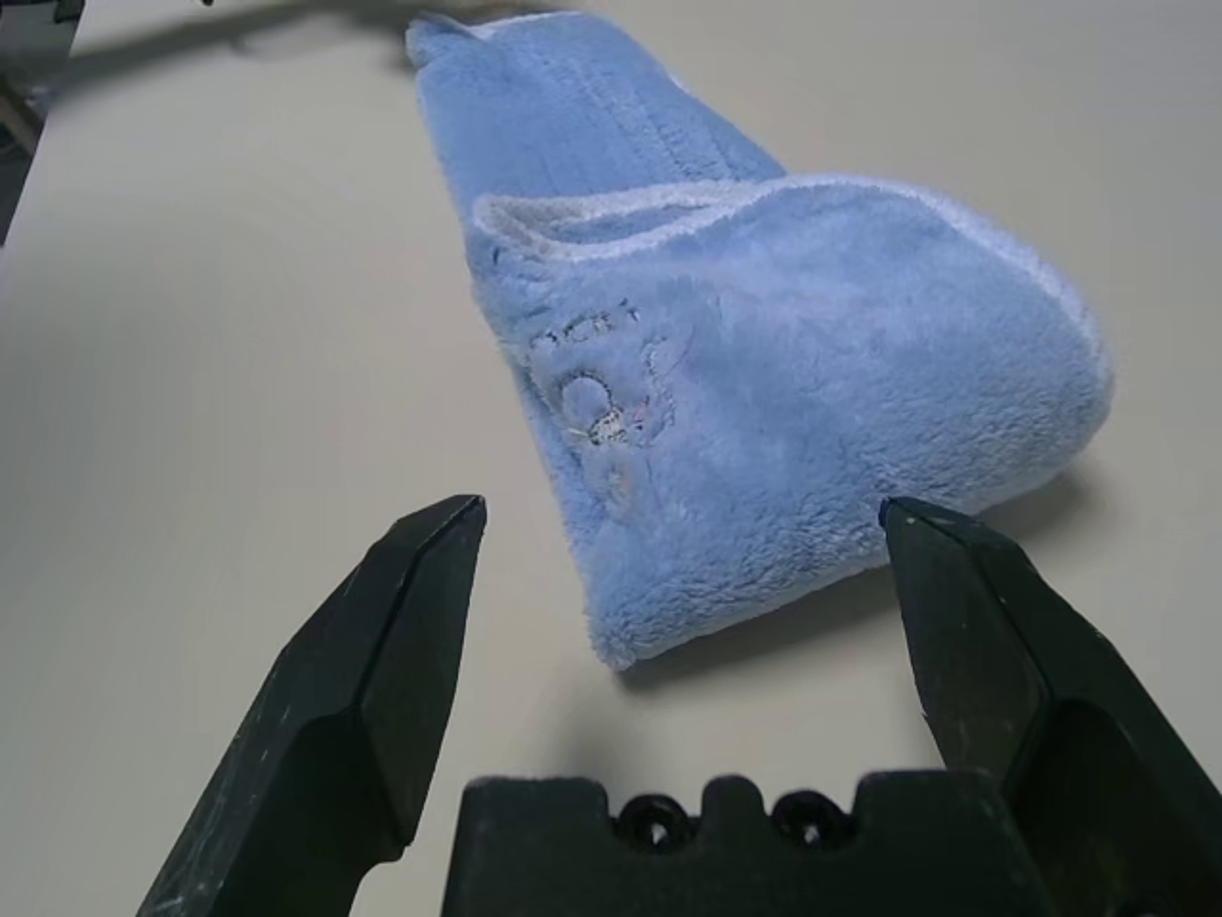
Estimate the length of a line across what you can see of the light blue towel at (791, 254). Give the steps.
Real size ≈ 8.3 cm
Opposite edges: (505, 350), (947, 202)
Size in pixels = √((947 − 505)² + (350 − 202)²) = 466 px
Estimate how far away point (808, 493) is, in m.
0.108
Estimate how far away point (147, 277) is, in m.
0.252
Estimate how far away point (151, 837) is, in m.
0.139
